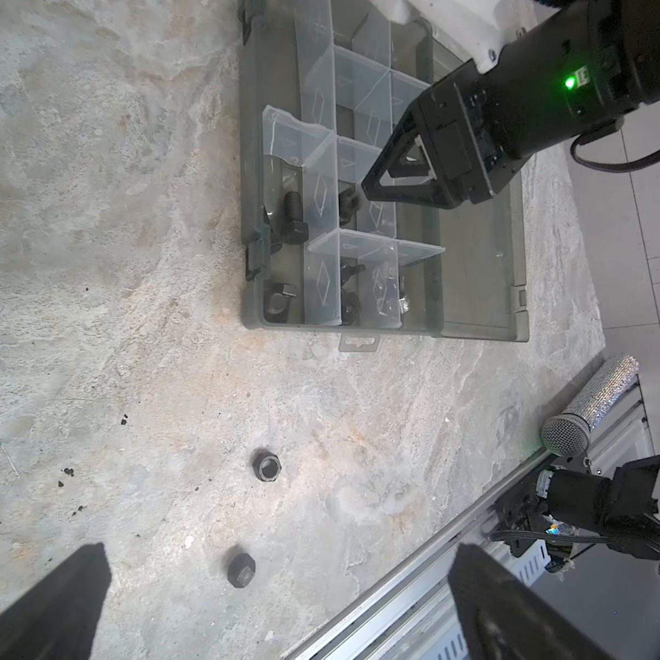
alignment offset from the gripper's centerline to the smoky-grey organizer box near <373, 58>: 97 millimeters right; 166 millimeters up.
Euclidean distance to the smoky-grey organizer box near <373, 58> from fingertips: 427 millimeters.
